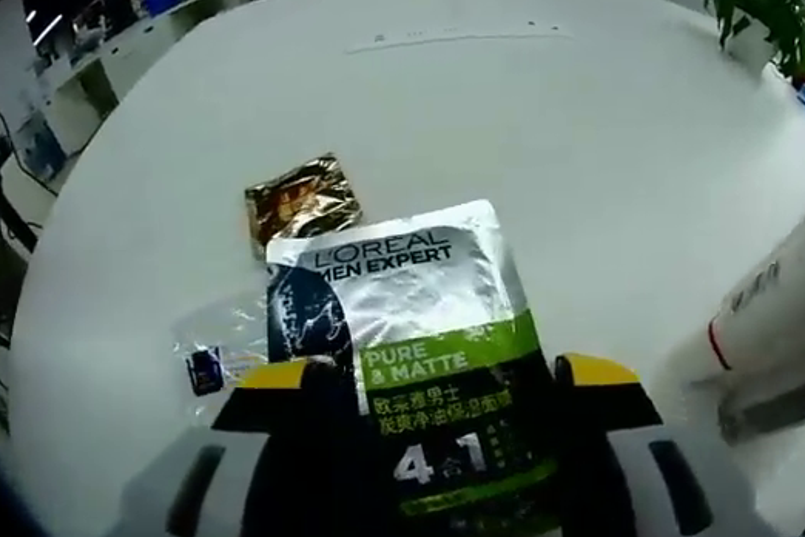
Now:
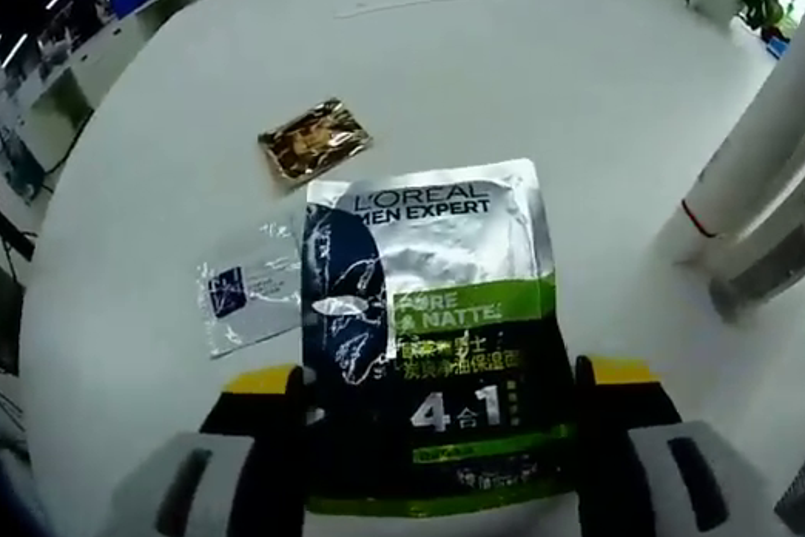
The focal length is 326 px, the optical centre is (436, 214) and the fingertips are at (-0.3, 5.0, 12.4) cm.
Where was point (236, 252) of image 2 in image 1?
[214, 326]
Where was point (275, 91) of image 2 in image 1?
[276, 132]
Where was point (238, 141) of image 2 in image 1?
[228, 192]
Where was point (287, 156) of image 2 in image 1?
[271, 221]
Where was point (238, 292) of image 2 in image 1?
[216, 373]
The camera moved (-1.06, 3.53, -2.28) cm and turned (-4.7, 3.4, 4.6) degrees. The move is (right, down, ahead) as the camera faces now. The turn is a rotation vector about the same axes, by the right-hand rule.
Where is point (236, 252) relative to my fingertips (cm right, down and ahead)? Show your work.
Match in image 1: (214, 326)
Lens distortion: too large to triangulate
Estimated depth: about 15.1 cm
Right of the camera: about -10.7 cm
Down from the camera: about 2.1 cm
Offset = (right, down, depth) - fingertips = (-10.7, 2.1, 15.1) - (-0.3, 5.0, 12.4) = (-10.4, -2.9, 2.7) cm
Between the fingers? no
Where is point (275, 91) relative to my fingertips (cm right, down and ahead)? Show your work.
Match in image 1: (276, 132)
Lens distortion: too large to triangulate
Estimated depth: about 23.4 cm
Right of the camera: about -13.4 cm
Down from the camera: about -10.2 cm
Offset = (right, down, depth) - fingertips = (-13.4, -10.2, 23.4) - (-0.3, 5.0, 12.4) = (-13.1, -15.2, 11.0) cm
Between the fingers? no
